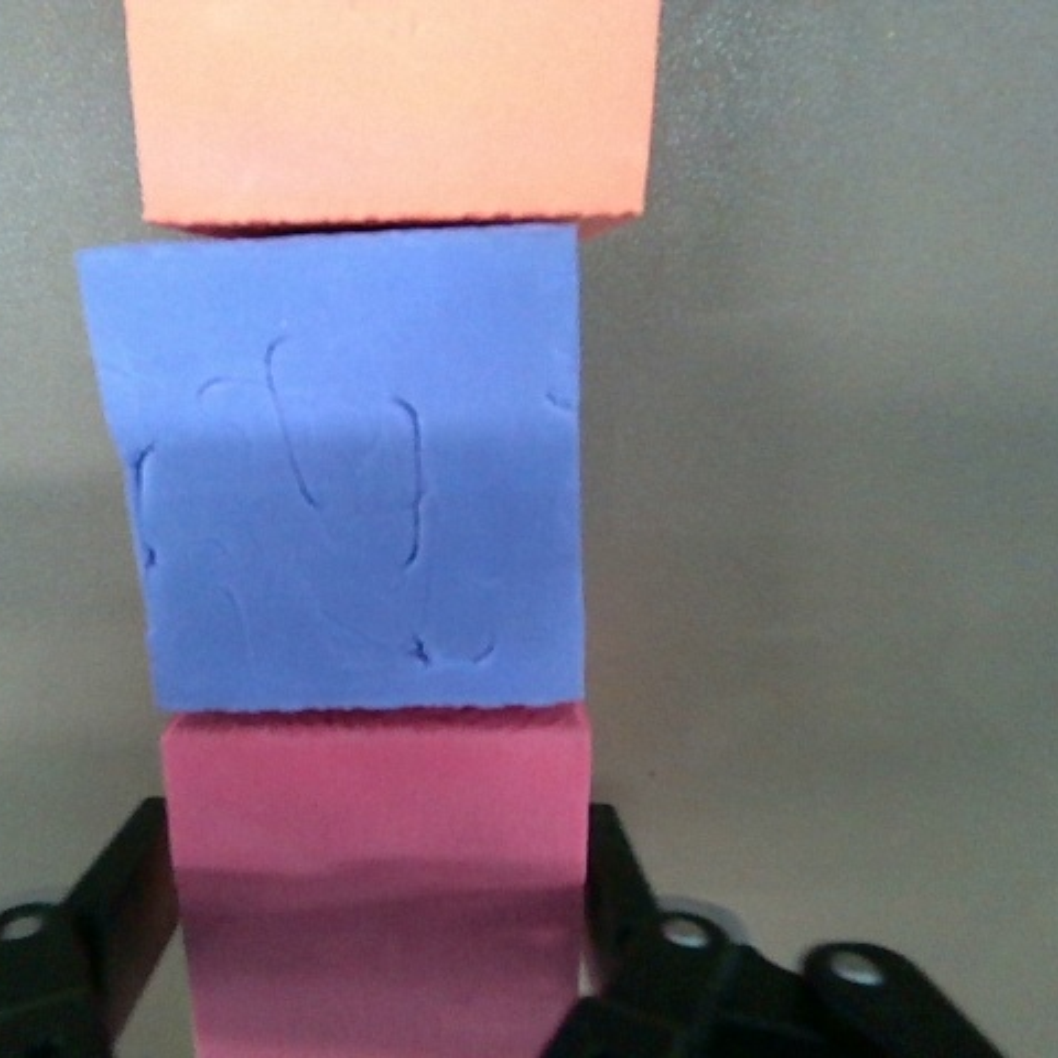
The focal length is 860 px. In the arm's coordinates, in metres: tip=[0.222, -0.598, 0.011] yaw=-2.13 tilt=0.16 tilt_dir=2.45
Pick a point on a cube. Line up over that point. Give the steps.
Cube: at (344, 408)
Where the gripper would land: (378, 861)
Offset right in the picture ≈ 0.003 m
Offset up in the picture ≈ 0.090 m
Picture right, in the arm's axes = (cos(yaw), sin(yaw)) = (cos(-2.13), sin(-2.13)) = (-0.531, -0.848)
Picture up, in the arm's axes = (-sin(yaw), cos(yaw)) = (0.848, -0.531)
Move = offset right × picture right + offset up × picture up = 0.003 × (-0.531, -0.848) + 0.090 × (0.848, -0.531) = (0.075, -0.050) m
New position = tip + move = (0.222, -0.598) + (0.075, -0.050) = (0.297, -0.648) m
Length of the move = √(0.075² + (-0.050)²) = 0.090 m
Lined up before moving (within 0.02 m)? 0.090 ≥ 0.02, so no
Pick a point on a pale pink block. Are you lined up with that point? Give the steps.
Pale pink block: at (384, 865)
Where the gripper would land: (378, 861)
Offset right in the picture ≈ 0.005 m
Offset up in the picture ≈ 0.021 m
Picture right, in the arm's axes = (cos(yaw), sin(yaw)) = (cos(-2.13), sin(-2.13)) = (-0.531, -0.848)
Picture up, in the arm's axes = (-sin(yaw), cos(yaw)) = (0.848, -0.531)
Move = offset right × picture right + offset up × picture up = 0.005 × (-0.531, -0.848) + 0.021 × (0.848, -0.531) = (0.015, -0.015) m
New position = tip + move = (0.222, -0.598) + (0.015, -0.015) = (0.237, -0.613) m
Length of the move = √(0.015² + (-0.015)²) = 0.021 m
Lined up (within 0.02 m)? 0.021 ≥ 0.02, so no
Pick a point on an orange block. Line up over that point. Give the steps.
Orange block: at (285, 111)
Where the gripper would land: (378, 861)
Offset right in the picture ≈ -0.003 m
Offset up in the picture ≈ 0.126 m
Picture right, in the arm's axes = (cos(yaw), sin(yaw)) = (cos(-2.13), sin(-2.13)) = (-0.531, -0.848)
Picture up, in the arm's axes = (-sin(yaw), cos(yaw)) = (0.848, -0.531)
Move = offset right × picture right + offset up × picture up = -0.003 × (-0.531, -0.848) + 0.126 × (0.848, -0.531) = (0.108, -0.064) m
New position = tip + move = (0.222, -0.598) + (0.108, -0.064) = (0.330, -0.662) m
Length of the move = √(0.108² + (-0.064)²) = 0.126 m
Lined up before moving (within 0.02 m)? 0.126 ≥ 0.02, so no
